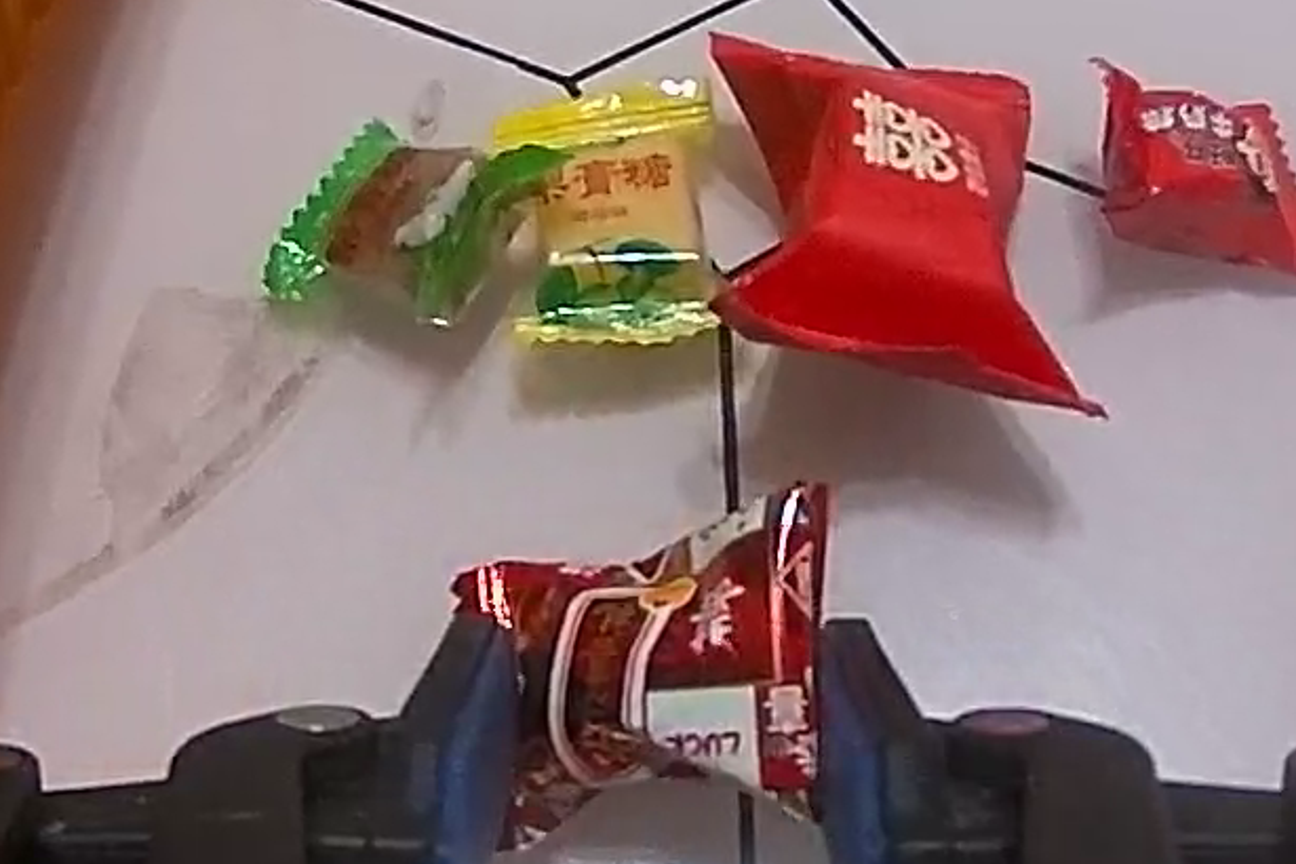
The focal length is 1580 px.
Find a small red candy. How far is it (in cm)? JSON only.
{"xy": [1204, 171], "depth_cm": 20.3}
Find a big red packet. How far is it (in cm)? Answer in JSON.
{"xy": [890, 234], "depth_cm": 18.5}
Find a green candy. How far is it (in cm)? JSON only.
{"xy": [382, 222], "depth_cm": 20.8}
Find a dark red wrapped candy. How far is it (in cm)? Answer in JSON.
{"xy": [656, 656], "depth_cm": 15.0}
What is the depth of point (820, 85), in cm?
20.6
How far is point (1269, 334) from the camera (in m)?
0.212
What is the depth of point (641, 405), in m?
0.211
